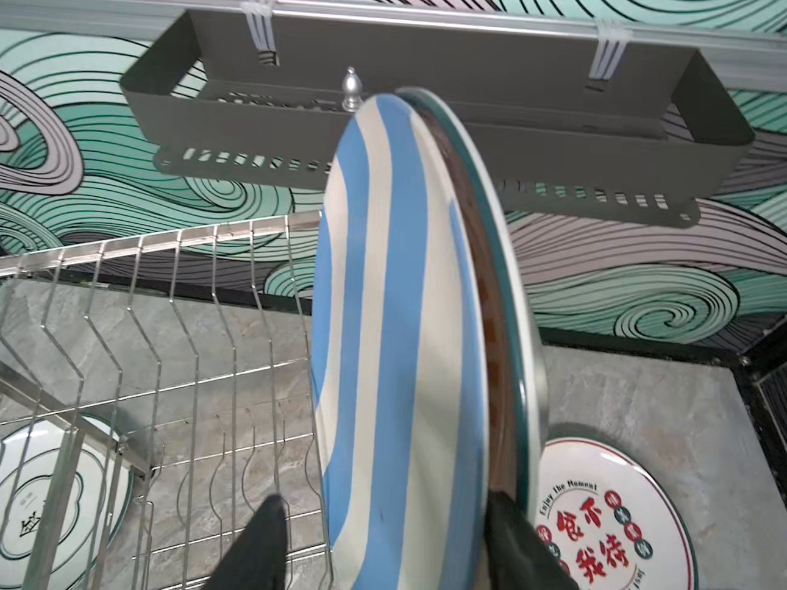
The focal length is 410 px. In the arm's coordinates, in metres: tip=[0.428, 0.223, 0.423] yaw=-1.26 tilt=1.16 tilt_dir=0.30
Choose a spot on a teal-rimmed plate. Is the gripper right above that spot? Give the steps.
Teal-rimmed plate: at (498, 274)
Where the gripper would land: (378, 557)
Error right in the image: about 0.026 m
Error up in the image: about 0.039 m
Image right, in the arm's axes = (cos(yaw), sin(yaw)) = (cos(-1.26), sin(-1.26)) = (0.306, -0.952)
Image up, in the arm's axes = (-sin(yaw), cos(yaw)) = (0.952, 0.306)
Move = error right * image right + error up * image up = 0.026 * (0.306, -0.952) + 0.039 * (0.952, 0.306) = (0.045, -0.013) m
Target = tip + move = (0.428, 0.223) + (0.045, -0.013) = (0.473, 0.210) m
Distance to move = sqrt(0.045^2 + (-0.013)^2) = 0.047 m
Lined up (within 0.02 m)? 0.047 >= 0.02, so no
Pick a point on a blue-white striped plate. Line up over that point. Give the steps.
Blue-white striped plate: at (391, 332)
Where the gripper would land: (378, 557)
Error right in the image: about 0.005 m
Error up in the image: about 0.060 m
Image right, in the arm's axes = (cos(yaw), sin(yaw)) = (cos(-1.26), sin(-1.26)) = (0.306, -0.952)
Image up, in the arm's axes = (-sin(yaw), cos(yaw)) = (0.952, 0.306)
Move = error right * image right + error up * image up = 0.005 * (0.306, -0.952) + 0.060 * (0.952, 0.306) = (0.059, 0.014) m
Target = tip + move = (0.428, 0.223) + (0.059, 0.014) = (0.487, 0.237) m
Distance to move = sqrt(0.059^2 + 0.014^2) = 0.061 m
Lined up already (within 0.02 m)? 0.061 >= 0.02, so no
